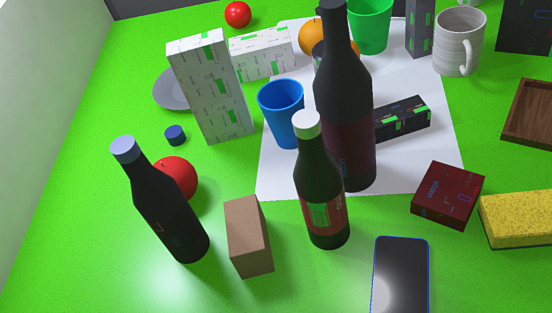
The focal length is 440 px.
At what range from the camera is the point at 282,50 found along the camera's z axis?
86.0cm

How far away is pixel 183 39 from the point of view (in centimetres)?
67.9

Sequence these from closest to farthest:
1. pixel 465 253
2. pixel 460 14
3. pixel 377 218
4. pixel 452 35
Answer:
pixel 465 253, pixel 377 218, pixel 452 35, pixel 460 14

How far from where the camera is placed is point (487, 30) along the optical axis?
2.829ft

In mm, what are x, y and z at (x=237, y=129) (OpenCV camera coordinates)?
(-68, -48, 791)

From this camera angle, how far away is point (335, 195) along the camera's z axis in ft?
1.756

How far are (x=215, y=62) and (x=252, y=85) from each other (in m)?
0.219

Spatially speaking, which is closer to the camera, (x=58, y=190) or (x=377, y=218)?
(x=377, y=218)

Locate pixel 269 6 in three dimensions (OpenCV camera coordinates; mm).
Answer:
(-17, -365, 1082)

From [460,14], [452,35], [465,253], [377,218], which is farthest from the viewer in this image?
[460,14]

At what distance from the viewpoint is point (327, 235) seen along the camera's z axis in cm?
59.2

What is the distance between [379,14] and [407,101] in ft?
0.602

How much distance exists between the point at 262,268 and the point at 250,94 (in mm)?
389

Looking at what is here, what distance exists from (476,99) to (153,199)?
55.2cm

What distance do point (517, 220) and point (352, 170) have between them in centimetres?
21.8

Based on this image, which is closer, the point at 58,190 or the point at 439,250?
the point at 439,250

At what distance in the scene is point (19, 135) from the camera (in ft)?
2.549

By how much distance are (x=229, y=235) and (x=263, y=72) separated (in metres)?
0.408

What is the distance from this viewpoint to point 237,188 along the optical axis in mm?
728

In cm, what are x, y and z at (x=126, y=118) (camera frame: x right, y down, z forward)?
(-30.6, -7.8, 90.8)

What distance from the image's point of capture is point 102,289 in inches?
25.77

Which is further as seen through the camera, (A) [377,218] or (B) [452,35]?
(B) [452,35]

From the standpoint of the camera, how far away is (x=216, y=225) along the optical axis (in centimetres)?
68.8
